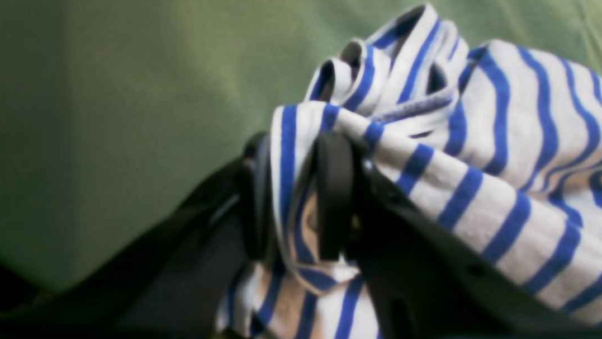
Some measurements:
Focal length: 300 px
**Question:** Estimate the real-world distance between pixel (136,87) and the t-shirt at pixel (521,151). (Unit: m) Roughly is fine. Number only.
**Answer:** 0.18

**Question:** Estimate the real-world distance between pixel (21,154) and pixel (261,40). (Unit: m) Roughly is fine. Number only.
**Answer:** 0.13

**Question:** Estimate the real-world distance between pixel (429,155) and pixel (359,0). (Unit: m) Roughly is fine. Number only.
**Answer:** 0.11

